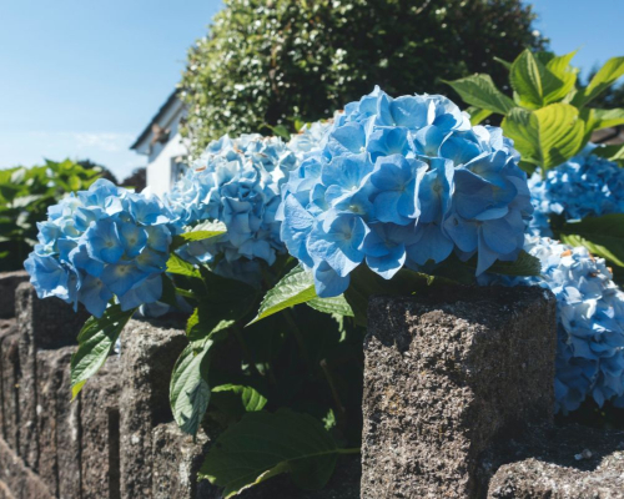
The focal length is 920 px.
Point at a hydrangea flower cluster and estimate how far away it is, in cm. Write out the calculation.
Location: (403, 192)
Edges: (278, 212), (523, 172)
Size in the image = √((523 − 278)² + (212 − 172)²) = 248 px
Physical size ≈ 19.2 cm
Distance = focal length × physical size / size in the image = 920 × 19.2 / 248 = 71.2 cm
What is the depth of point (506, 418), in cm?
70.6
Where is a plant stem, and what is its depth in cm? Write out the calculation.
Location: (333, 393)
Edges: (323, 359), (343, 423)
Size in the image = √((343 − 323)² + (423 − 359)²) = 67 px
Physical size ≈ 6.5 cm
Distance = focal length × physical size / size in the image = 920 × 6.5 / 67 = 89.3 cm
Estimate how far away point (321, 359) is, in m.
0.91
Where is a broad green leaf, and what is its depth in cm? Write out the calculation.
Location: (271, 452)
Edges: (204, 462), (335, 444)
Size in the image = √((335 − 204)² + (462 − 444)²) = 132 px
Physical size ≈ 11.9 cm
Distance = focal length × physical size / size in the image = 920 × 11.9 / 132 = 82.9 cm
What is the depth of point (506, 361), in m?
0.70
